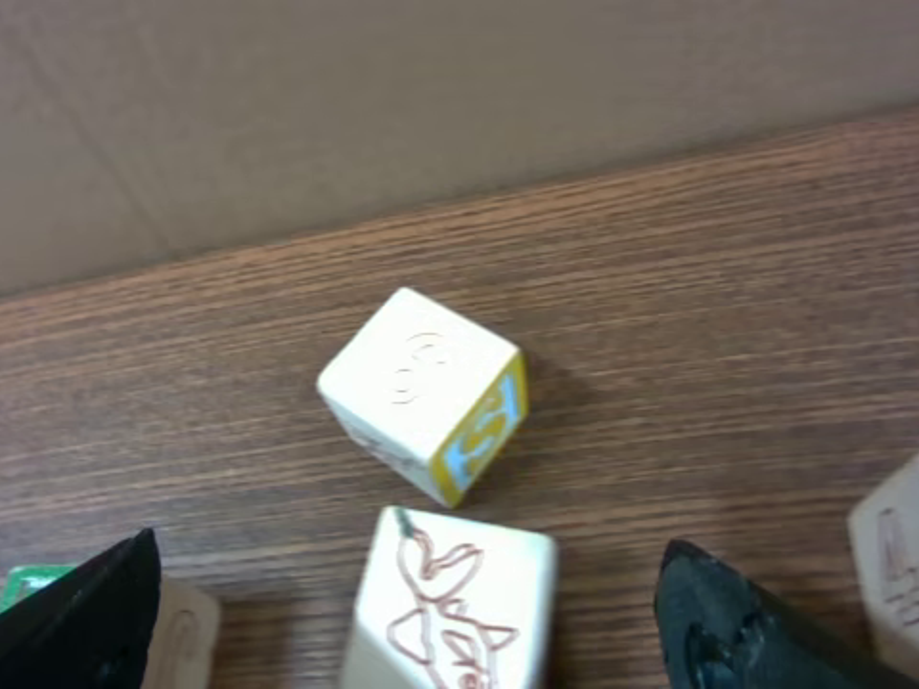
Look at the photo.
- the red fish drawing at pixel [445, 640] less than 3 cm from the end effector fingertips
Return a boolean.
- True
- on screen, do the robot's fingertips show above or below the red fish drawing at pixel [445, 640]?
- Above
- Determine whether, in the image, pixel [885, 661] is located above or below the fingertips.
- Below
